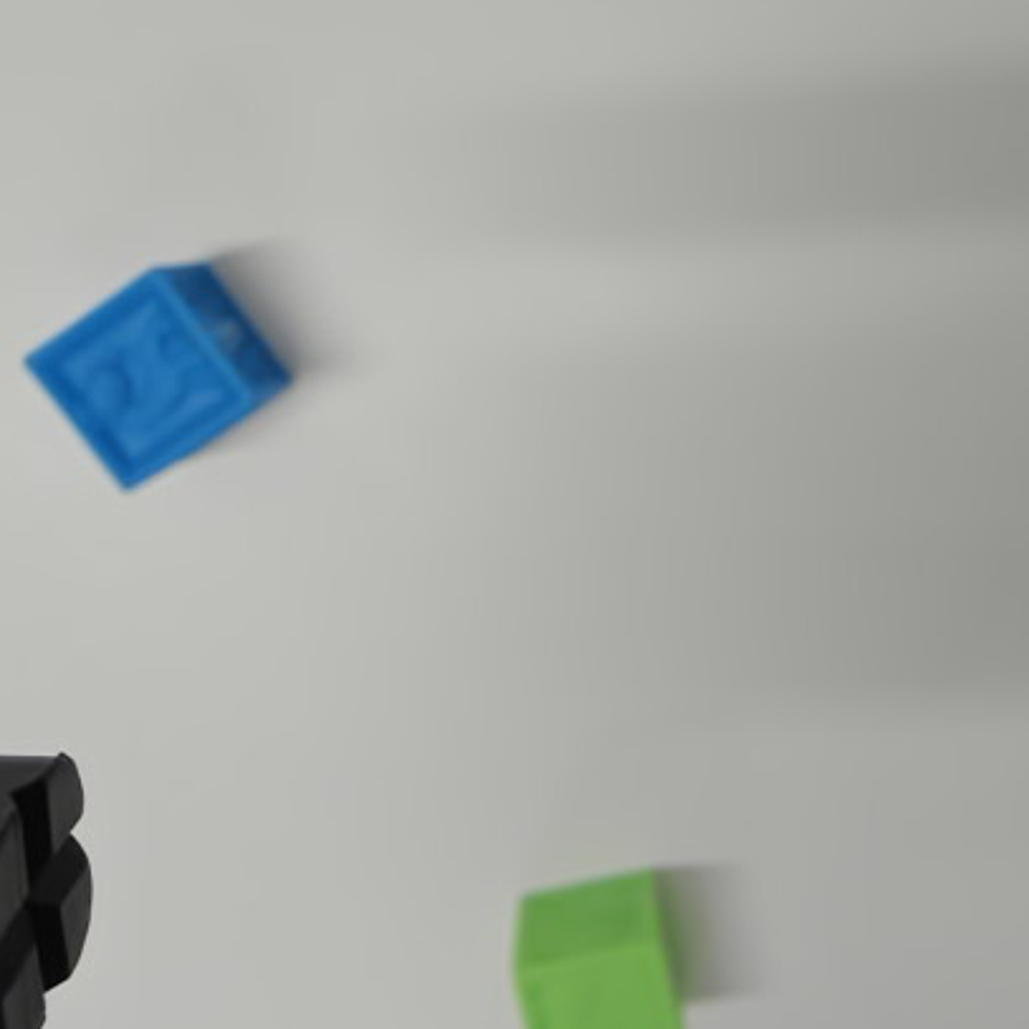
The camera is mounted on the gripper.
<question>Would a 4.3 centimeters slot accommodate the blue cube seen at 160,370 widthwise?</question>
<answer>no</answer>
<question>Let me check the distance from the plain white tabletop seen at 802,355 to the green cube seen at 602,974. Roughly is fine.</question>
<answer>23 centimeters</answer>
